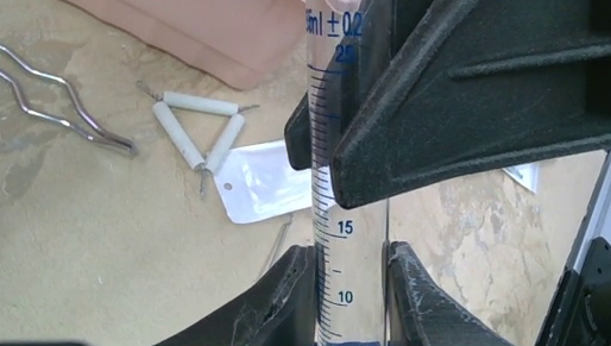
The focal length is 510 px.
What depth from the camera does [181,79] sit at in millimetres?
402

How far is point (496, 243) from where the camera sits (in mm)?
483

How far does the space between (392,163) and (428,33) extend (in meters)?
0.03

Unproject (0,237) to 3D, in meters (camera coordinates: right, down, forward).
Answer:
(-0.166, 0.035, 0.306)

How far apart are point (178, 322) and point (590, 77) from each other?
11.00 inches

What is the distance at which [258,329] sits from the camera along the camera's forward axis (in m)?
0.09

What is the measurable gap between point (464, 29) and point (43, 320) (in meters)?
0.28

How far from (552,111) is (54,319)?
0.28 m

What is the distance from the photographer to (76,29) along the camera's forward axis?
0.38m

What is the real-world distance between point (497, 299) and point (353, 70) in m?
0.41

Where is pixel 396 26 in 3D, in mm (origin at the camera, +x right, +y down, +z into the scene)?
(22, -35, 120)

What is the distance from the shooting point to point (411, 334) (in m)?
0.08

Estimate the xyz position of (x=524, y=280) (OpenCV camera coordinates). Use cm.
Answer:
(21.7, 10.6, 47.9)

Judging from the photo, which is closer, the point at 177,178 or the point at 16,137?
the point at 16,137

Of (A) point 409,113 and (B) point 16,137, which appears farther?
(B) point 16,137

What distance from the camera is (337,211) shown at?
0.396 ft

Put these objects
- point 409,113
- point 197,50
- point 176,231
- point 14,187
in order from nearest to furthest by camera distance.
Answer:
point 409,113, point 14,187, point 176,231, point 197,50

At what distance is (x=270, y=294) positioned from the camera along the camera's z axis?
0.10 m

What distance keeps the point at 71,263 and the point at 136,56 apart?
0.520 feet

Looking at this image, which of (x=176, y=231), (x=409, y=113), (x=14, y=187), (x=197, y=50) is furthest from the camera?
(x=197, y=50)

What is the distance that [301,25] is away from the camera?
13.18 inches

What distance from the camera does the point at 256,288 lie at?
107 millimetres
